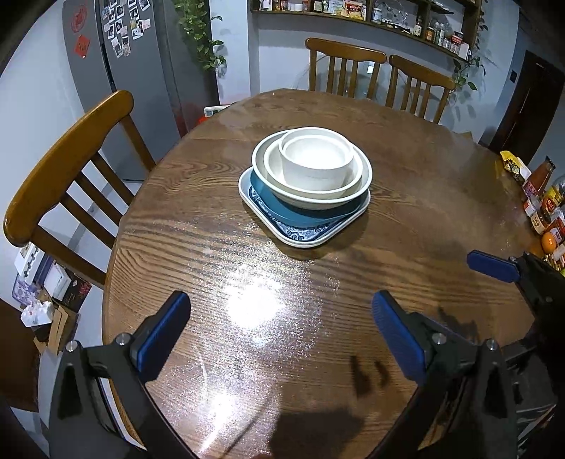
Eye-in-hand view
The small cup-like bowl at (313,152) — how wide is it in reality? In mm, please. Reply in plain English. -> The small cup-like bowl at (313,152) measures 71 millimeters across.
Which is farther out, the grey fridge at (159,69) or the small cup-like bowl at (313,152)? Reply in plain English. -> Of the grey fridge at (159,69) and the small cup-like bowl at (313,152), the one farther from the camera is the grey fridge.
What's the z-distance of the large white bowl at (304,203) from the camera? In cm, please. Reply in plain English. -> The camera is separated from the large white bowl at (304,203) by 21.6 centimeters.
